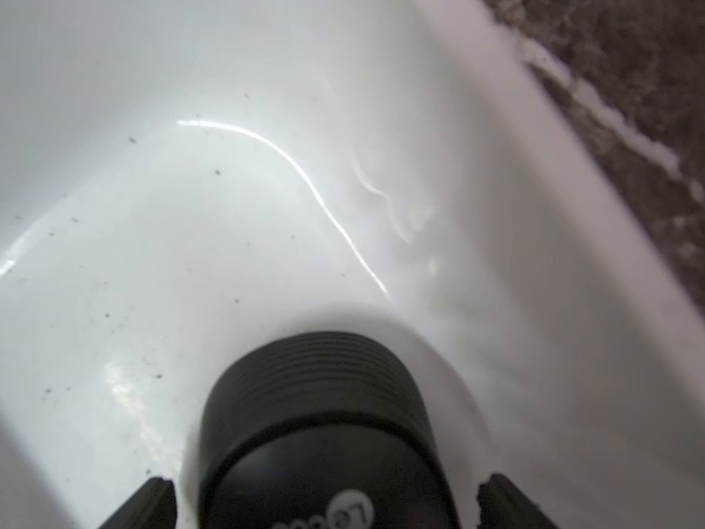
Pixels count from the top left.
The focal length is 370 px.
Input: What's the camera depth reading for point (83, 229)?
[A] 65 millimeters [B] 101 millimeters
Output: [B] 101 millimeters
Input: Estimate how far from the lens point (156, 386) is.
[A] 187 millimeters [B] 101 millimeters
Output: [B] 101 millimeters
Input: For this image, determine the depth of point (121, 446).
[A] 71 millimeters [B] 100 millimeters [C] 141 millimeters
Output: [B] 100 millimeters
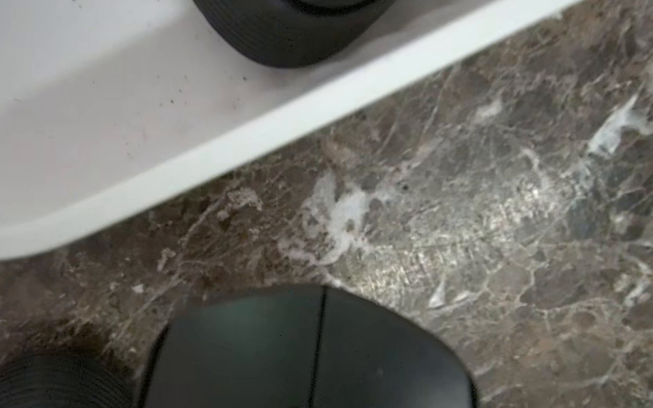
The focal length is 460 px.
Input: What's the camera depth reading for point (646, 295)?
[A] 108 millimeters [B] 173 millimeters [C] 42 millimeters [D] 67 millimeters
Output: [B] 173 millimeters
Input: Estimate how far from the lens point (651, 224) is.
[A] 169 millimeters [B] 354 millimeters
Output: [A] 169 millimeters
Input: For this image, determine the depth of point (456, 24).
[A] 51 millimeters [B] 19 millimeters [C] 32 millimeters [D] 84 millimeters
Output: [D] 84 millimeters
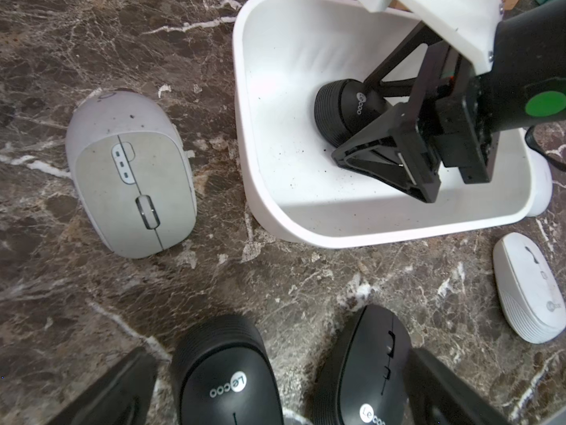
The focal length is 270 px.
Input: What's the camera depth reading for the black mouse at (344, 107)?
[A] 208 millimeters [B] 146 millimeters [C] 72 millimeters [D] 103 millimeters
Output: [A] 208 millimeters
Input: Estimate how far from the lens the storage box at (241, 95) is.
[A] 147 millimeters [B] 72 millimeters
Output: [A] 147 millimeters
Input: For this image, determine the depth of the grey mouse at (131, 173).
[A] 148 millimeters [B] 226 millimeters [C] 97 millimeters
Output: [A] 148 millimeters
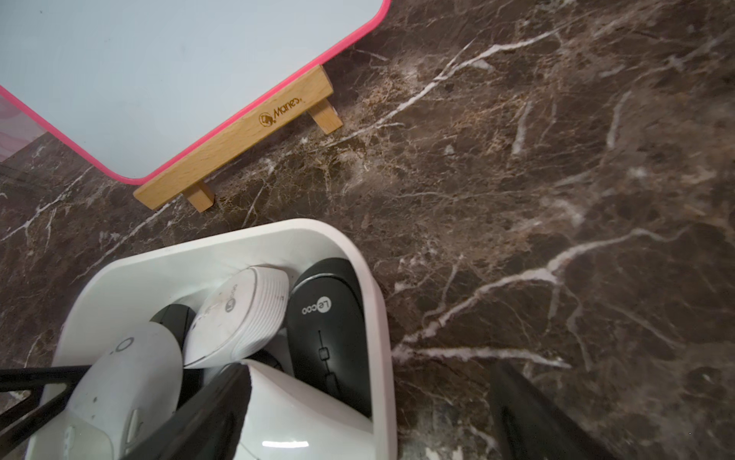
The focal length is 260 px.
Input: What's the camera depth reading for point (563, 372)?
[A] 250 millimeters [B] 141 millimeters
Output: [B] 141 millimeters
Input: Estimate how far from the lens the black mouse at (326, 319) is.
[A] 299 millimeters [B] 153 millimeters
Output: [B] 153 millimeters
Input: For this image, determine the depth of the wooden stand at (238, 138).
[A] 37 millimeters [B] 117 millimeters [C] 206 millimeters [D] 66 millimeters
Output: [C] 206 millimeters
